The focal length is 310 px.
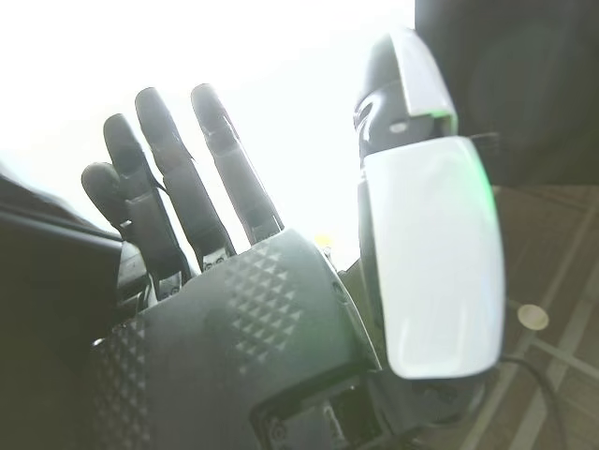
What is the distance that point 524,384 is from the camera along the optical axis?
63.29 inches

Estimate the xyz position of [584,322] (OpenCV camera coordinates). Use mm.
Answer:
(1598, 407, 1755)

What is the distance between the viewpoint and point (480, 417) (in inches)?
61.40

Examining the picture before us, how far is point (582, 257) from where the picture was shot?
6.407ft

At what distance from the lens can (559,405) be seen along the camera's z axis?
1547mm

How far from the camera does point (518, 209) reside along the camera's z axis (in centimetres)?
215.2

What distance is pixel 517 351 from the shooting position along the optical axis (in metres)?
1.691

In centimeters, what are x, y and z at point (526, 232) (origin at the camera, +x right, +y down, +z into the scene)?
(146.2, -13.8, 206.0)

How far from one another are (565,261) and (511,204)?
0.504 m

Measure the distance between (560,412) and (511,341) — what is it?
38.8cm

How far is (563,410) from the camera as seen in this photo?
1536 millimetres

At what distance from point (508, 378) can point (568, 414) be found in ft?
0.983

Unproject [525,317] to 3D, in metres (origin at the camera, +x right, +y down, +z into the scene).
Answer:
(1.251, 0.379, 1.767)

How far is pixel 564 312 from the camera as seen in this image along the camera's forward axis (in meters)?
1.783

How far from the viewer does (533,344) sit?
1704 millimetres
